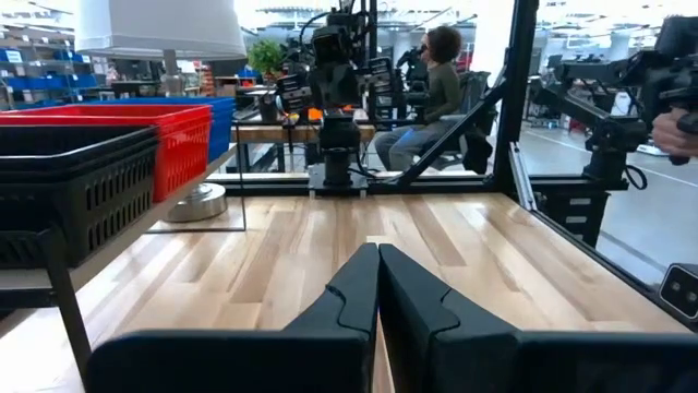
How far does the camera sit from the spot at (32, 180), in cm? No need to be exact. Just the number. 17
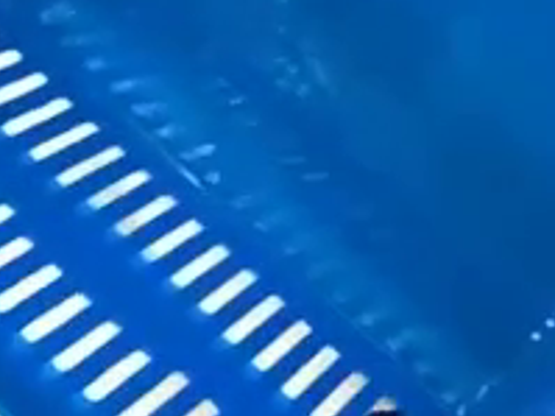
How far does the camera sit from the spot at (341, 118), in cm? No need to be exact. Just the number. 16
